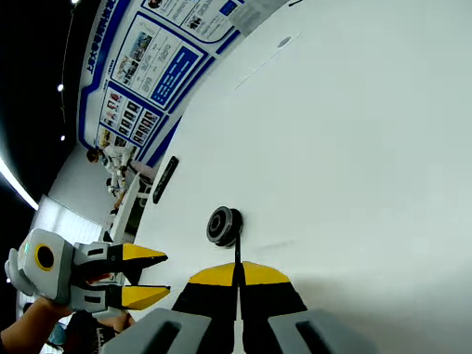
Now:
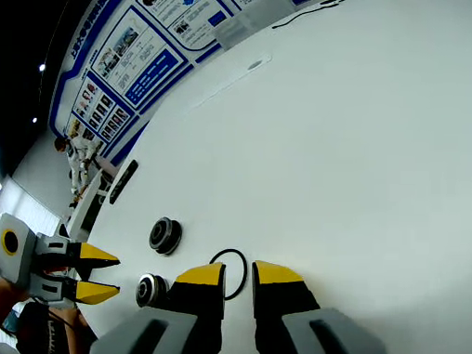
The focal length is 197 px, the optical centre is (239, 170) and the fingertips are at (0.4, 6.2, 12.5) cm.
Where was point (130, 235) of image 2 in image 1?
[182, 231]
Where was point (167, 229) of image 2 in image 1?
[227, 218]
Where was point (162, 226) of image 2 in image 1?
[220, 216]
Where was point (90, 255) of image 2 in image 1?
[134, 255]
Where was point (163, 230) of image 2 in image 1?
[222, 221]
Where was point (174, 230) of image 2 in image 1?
[235, 219]
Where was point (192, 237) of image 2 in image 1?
[255, 225]
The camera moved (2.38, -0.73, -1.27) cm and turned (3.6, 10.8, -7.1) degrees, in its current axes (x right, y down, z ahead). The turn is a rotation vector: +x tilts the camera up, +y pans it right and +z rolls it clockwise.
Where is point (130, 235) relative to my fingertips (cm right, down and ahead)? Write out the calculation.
Same point in image 1: (182, 231)
Lens distortion: too large to triangulate
Depth: about 30.0 cm
Right of the camera: about -19.4 cm
Down from the camera: about 11.6 cm
Offset = (right, down, depth) - fingertips = (-19.4, 11.6, 30.0) - (0.4, 6.2, 12.5) = (-19.8, 5.4, 17.5) cm
Would closing now pinch that exact spot? no
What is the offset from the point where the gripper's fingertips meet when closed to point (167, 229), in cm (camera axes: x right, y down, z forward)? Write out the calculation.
Same point in image 1: (227, 218)
Lens distortion: too large to triangulate
Depth: about 20.1 cm
Right of the camera: about -7.9 cm
Down from the camera: about 6.5 cm
Offset = (right, down, depth) - fingertips = (-7.9, 6.5, 20.1) - (0.4, 6.2, 12.5) = (-8.3, 0.3, 7.6) cm
Would closing now pinch that exact spot? no
